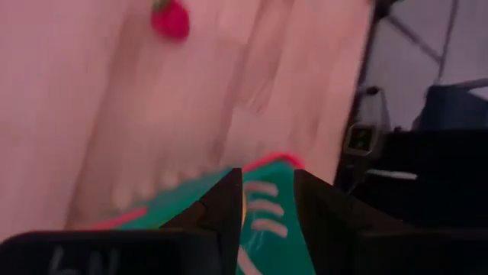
> Where's the strawberry relative to you, gripper frame, all three ways?
8.4 centimeters left, then 8.3 centimeters up, then 16.7 centimeters forward
